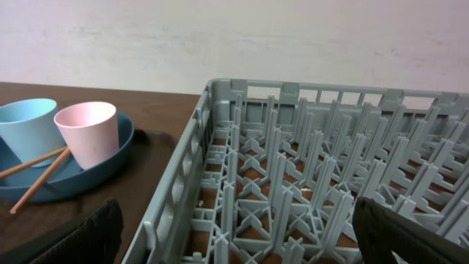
On screen, must the pink cup at [82, 136] move down or up to reach the blue plate at [70, 180]? Format: JSON
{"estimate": "down"}
which way does the blue plate at [70, 180] move in the image to get to the light-blue cup at [30, 134], up or down? Format: JSON
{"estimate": "up"}
Hey, the gripper's getting a bit close to the blue plate at [70, 180] — which way should it scoot sideways to back off? Format: JSON
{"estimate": "right"}
Keeping the camera still, which direction would the pink cup at [82, 136] have to move to be centred left-to-right in the image? Answer left or right. Format: JSON
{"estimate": "right"}
If we drive the gripper forward 100 mm, do the fingertips go past the point where they'd be even with the light-blue cup at [30, 134]? Format: JSON
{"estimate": false}
